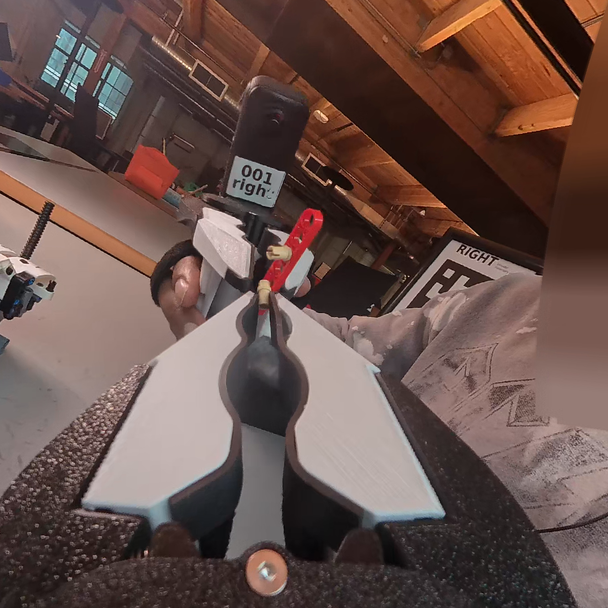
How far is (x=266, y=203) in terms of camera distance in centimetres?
29.6

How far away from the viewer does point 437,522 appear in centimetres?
6.2

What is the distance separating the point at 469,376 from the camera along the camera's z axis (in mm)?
336

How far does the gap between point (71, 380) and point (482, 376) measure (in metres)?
0.349

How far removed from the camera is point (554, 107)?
3737 millimetres

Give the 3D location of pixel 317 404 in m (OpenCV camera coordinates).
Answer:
(0.003, 0.024, 0.085)

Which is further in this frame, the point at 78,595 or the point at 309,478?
the point at 309,478

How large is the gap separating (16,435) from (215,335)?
20.0cm

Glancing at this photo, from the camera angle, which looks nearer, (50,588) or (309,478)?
(50,588)

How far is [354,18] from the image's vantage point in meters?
3.721

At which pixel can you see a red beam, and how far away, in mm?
(293, 245), 143 mm

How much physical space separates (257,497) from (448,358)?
224 millimetres

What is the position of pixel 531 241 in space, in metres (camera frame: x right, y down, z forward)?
(2.659, -0.687, 4.807)

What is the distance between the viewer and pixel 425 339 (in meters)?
0.441

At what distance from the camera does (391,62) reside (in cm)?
391.1

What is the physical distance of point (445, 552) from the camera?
2.26 inches

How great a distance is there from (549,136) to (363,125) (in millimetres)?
1916
